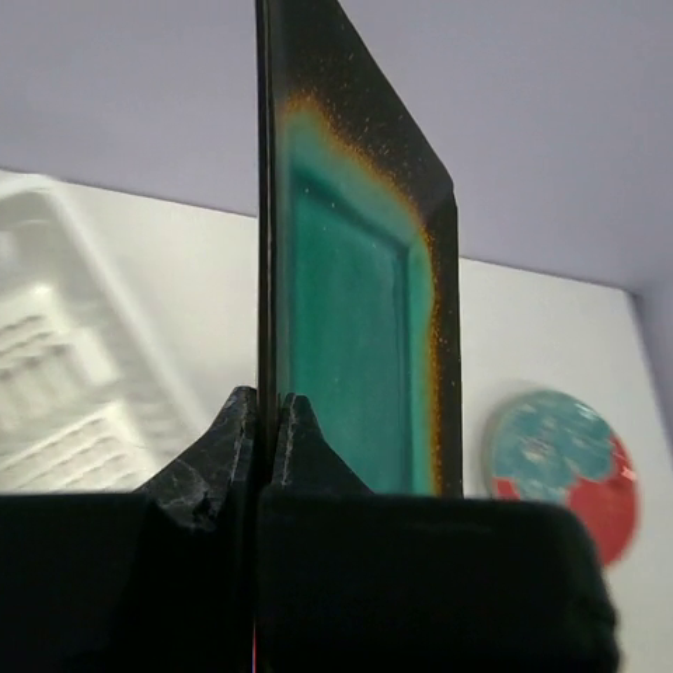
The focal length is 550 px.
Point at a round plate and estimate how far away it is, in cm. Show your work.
Location: (555, 452)
Opposite edges: (496, 422), (636, 510)
Apparent span = sqrt((636 - 496)^2 + (510 - 422)^2) = 165 px
Actual span ≈ 20.8 cm
Distance = focal length * actual span / apparent span = 550 * 20.8 / 165 = 69.3 cm
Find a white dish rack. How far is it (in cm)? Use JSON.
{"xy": [23, 365], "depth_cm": 50.4}
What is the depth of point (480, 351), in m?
0.714
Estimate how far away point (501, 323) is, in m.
0.745
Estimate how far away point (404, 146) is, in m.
0.229
